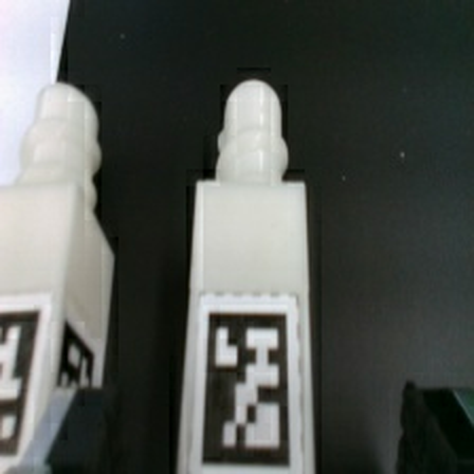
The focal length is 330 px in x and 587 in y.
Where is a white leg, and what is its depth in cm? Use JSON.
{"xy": [254, 276], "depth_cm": 8.4}
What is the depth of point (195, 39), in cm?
14.8
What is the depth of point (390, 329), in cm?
11.2
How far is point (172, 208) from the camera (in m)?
0.13
